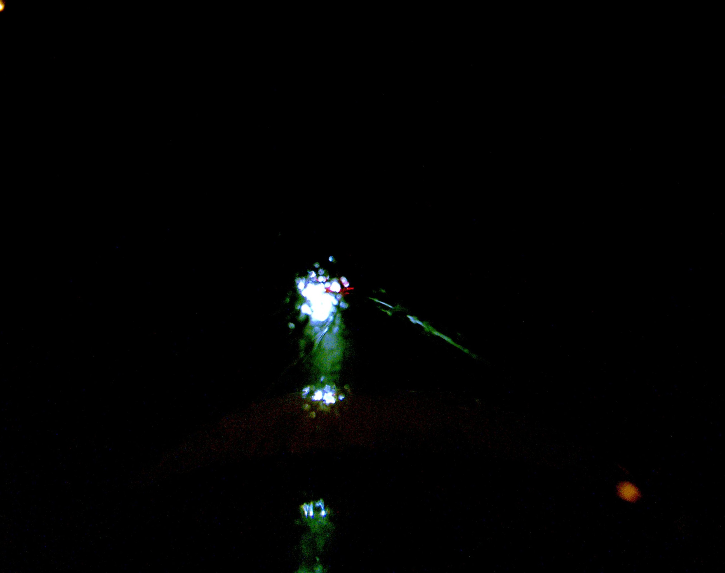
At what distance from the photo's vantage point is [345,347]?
7173 millimetres

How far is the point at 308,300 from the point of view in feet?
107

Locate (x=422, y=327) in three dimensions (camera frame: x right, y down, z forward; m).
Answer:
(2.08, 1.58, 10.26)

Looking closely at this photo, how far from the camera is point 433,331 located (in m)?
8.99

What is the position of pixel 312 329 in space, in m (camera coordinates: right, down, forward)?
(-2.07, 1.66, 10.21)

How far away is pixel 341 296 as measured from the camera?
49656 mm

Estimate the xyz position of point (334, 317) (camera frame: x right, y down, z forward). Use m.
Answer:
(-1.69, 1.66, 13.98)

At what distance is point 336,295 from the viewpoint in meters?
49.7

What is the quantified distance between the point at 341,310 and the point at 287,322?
599 cm

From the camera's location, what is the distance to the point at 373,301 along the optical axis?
1100 inches

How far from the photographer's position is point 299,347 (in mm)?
6880

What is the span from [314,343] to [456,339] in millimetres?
3927

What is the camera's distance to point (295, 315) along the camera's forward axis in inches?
597

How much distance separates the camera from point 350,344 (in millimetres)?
7499
